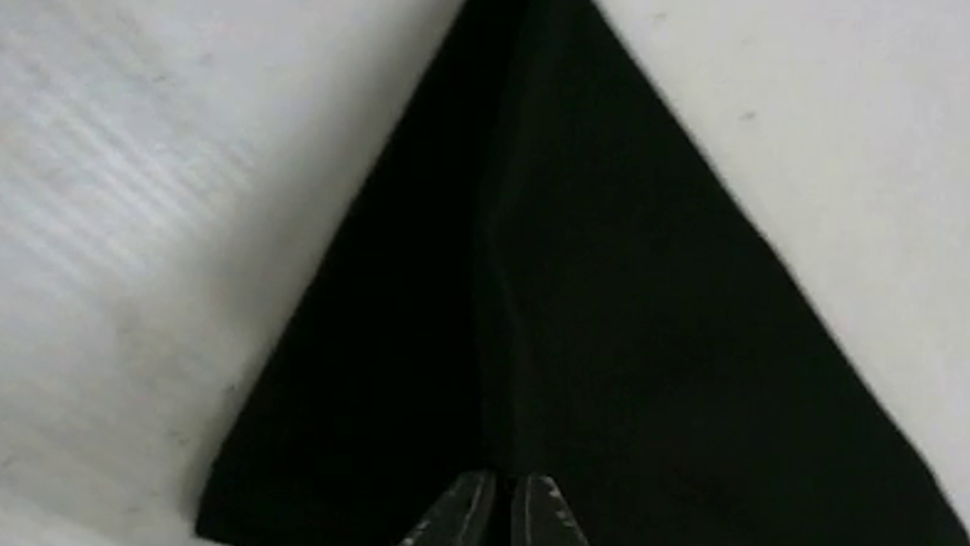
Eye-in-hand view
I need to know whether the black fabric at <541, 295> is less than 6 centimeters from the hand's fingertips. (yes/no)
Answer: No.
